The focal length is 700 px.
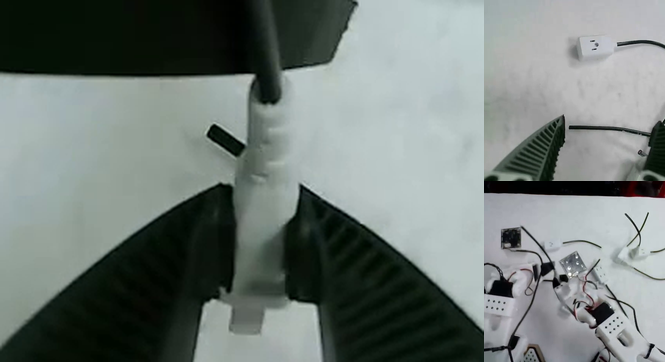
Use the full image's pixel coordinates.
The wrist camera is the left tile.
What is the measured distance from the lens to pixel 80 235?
249 mm

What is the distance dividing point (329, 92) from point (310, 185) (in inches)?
1.47

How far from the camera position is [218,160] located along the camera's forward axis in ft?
0.83

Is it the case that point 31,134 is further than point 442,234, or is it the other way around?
point 31,134

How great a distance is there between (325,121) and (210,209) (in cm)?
13.1

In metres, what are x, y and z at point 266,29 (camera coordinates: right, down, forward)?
(0.004, -0.023, 0.106)

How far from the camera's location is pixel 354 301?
106 mm

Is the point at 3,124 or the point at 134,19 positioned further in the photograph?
the point at 3,124

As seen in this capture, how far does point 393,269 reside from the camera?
0.363ft

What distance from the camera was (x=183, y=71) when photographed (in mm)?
102

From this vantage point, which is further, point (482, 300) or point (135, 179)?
point (135, 179)

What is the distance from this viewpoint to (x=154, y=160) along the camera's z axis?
256 mm

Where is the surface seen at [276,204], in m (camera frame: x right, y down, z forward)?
(0.006, 0.004, 0.130)

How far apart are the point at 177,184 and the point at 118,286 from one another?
0.14 meters

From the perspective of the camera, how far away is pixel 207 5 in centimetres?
9.9

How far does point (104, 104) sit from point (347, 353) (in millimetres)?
191

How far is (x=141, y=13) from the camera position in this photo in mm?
92
